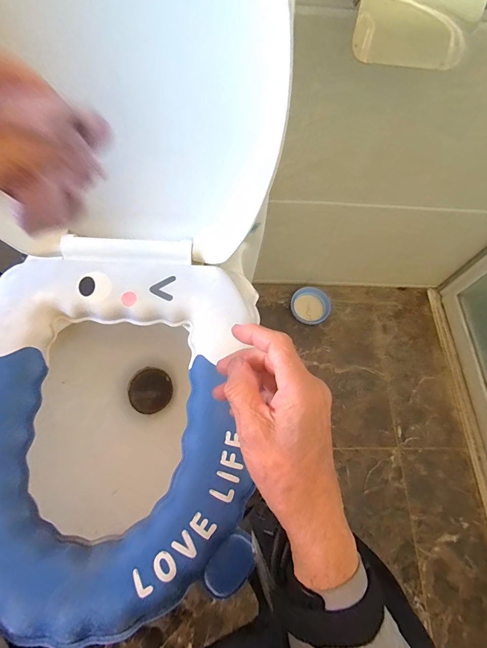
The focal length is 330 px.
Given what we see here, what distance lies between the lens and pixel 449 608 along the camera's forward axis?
26.78 inches

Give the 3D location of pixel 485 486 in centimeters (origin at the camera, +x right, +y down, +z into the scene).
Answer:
(55.6, 37.4, 75.0)

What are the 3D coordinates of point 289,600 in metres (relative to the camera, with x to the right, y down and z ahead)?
(0.031, 0.185, 0.218)

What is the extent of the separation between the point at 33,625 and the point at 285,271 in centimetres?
78.1

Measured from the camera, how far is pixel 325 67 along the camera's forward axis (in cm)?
45.5

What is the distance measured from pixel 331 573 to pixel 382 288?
2.824ft

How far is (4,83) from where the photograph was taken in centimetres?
20.7

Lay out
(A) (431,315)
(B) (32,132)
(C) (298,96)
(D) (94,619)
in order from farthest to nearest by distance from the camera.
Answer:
(A) (431,315)
(C) (298,96)
(D) (94,619)
(B) (32,132)

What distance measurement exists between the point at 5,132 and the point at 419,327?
95.6 centimetres

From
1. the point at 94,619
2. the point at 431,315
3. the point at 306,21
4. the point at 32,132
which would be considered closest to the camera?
the point at 32,132

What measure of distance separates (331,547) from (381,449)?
652mm

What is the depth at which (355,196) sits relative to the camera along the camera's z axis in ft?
2.099

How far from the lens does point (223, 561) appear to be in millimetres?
341

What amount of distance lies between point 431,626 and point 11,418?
87.2 cm

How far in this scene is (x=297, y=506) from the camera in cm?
20.5

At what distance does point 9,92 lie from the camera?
0.687 ft

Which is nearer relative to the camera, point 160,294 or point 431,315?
point 160,294

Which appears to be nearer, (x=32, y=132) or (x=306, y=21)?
(x=32, y=132)

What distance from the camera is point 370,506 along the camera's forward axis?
2.429 feet

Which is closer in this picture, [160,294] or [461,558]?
[160,294]

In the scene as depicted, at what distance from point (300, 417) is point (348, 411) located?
2.170 feet

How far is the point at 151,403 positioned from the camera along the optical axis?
0.589 meters

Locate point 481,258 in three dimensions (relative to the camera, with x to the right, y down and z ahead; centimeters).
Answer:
(57.4, -15.8, 78.8)
